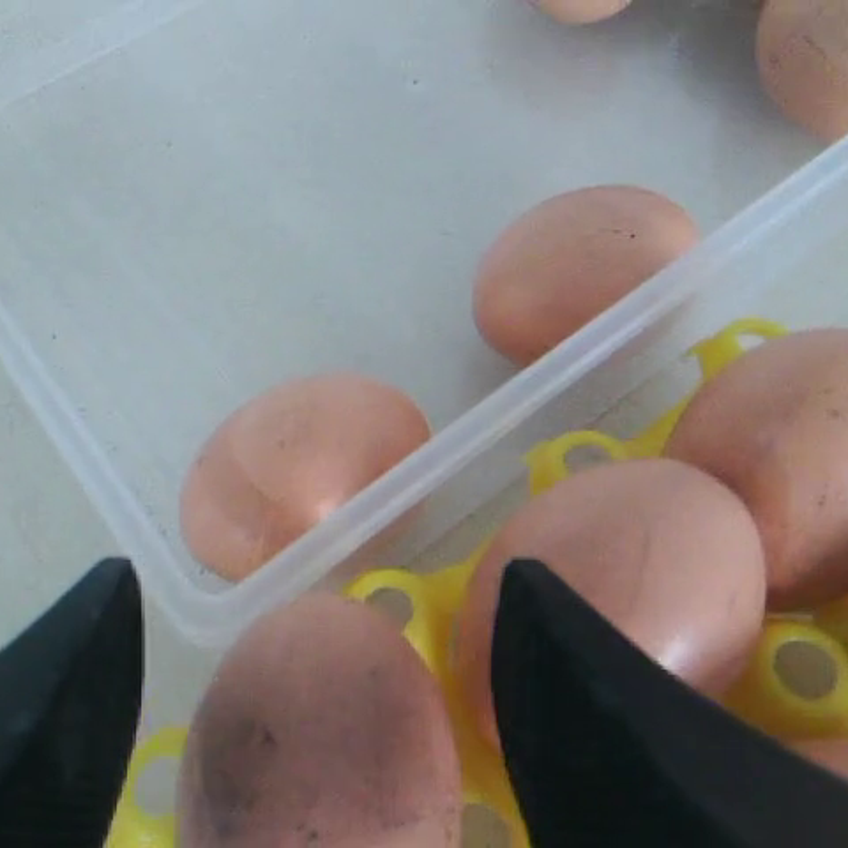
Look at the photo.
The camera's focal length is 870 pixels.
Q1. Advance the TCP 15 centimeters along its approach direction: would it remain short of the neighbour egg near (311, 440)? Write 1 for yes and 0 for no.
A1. 0

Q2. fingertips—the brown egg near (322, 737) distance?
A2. 1.6 centimeters

